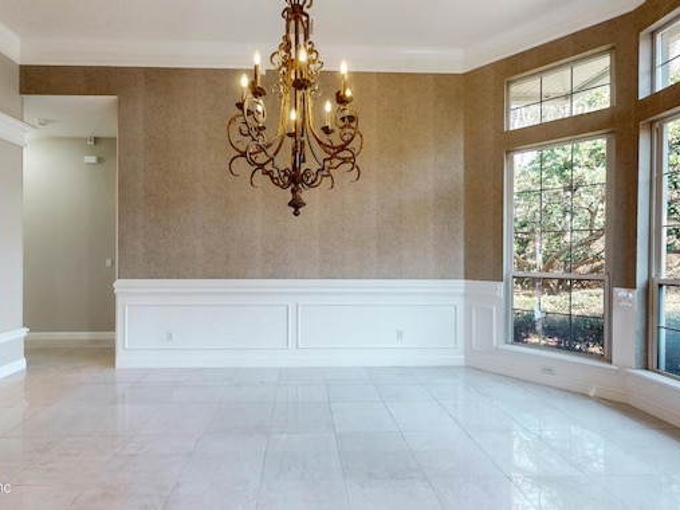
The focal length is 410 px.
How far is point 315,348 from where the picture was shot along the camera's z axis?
4.52 metres

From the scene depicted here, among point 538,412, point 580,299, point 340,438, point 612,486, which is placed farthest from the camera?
point 580,299

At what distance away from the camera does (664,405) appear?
3.29 metres

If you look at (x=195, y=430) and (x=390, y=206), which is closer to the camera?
(x=195, y=430)

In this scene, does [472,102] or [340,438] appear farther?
[472,102]

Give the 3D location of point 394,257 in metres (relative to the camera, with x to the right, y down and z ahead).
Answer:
(0.60, 0.02, 4.59)

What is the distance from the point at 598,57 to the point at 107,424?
5160 millimetres

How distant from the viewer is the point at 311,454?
8.35 ft

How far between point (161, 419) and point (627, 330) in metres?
3.86

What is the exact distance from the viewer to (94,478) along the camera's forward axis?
7.16 feet

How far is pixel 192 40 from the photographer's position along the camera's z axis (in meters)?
4.26

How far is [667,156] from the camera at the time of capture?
3489 millimetres

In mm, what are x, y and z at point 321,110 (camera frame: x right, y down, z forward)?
(-216, -1582, 4489)

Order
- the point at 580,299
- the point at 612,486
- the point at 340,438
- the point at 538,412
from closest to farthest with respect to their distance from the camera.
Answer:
1. the point at 612,486
2. the point at 340,438
3. the point at 538,412
4. the point at 580,299

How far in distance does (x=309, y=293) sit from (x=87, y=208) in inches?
142

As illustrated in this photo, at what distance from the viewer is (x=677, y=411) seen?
318 centimetres

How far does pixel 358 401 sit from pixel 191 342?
2.01 m

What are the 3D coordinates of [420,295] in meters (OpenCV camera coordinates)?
(0.88, 0.45, 4.64)

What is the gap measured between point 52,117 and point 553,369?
20.4ft

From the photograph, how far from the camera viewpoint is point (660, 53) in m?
3.53

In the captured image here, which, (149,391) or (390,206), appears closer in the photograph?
(149,391)

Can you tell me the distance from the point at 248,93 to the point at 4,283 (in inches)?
137

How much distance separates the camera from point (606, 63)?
3.88 m
